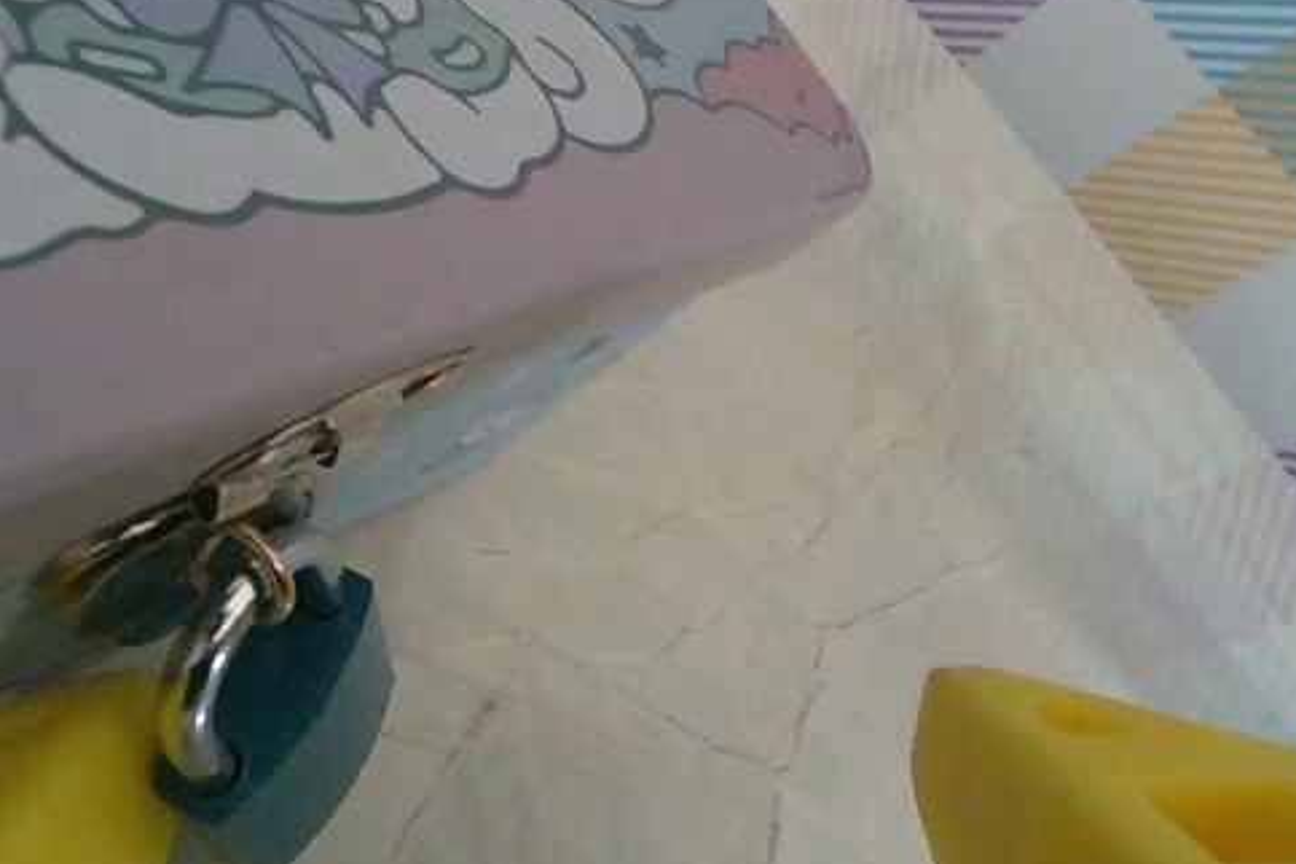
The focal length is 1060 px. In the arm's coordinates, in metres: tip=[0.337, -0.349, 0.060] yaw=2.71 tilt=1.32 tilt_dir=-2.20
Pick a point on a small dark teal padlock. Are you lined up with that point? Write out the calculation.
Small dark teal padlock: pixel (280, 715)
Where the gripper would land, going straight down: (319, 859)
Gap right in the picture ≈ -0.022 m
Gap up in the picture ≈ -0.004 m
Picture right, in the arm's axes = (cos(yaw), sin(yaw)) = (cos(2.71), sin(2.71)) = (-0.908, 0.418)
Picture up, in the arm's axes = (-sin(yaw), cos(yaw)) = (-0.418, -0.908)
Move = gap right * picture right + gap up * picture up = -0.022 * (-0.908, 0.418) + (-0.004) * (-0.418, -0.908) = (0.022, -0.006) m
New position = tip + move = (0.337, -0.349) + (0.022, -0.006) = (0.359, -0.355) m
Length of the move = sqrt(0.022^2 + (-0.006)^2) = 0.023 m
Lined up (within 0.02 m)? 0.023 >= 0.02, so no
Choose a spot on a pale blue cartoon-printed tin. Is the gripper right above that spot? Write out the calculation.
Pale blue cartoon-printed tin: pixel (205, 81)
Where the gripper would land, going straight down: (319, 859)
Gap right in the picture ≈ -0.051 m
Gap up in the picture ≈ 0.008 m
Picture right, in the arm's axes = (cos(yaw), sin(yaw)) = (cos(2.71), sin(2.71)) = (-0.908, 0.418)
Picture up, in the arm's axes = (-sin(yaw), cos(yaw)) = (-0.418, -0.908)
Move = gap right * picture right + gap up * picture up = -0.051 * (-0.908, 0.418) + 0.008 * (-0.418, -0.908) = (0.043, -0.029) m
New position = tip + move = (0.337, -0.349) + (0.043, -0.029) = (0.380, -0.378) m
Length of the move = sqrt(0.043^2 + (-0.029)^2) = 0.052 m
Lined up (within 0.02 m)? 0.052 >= 0.02, so no
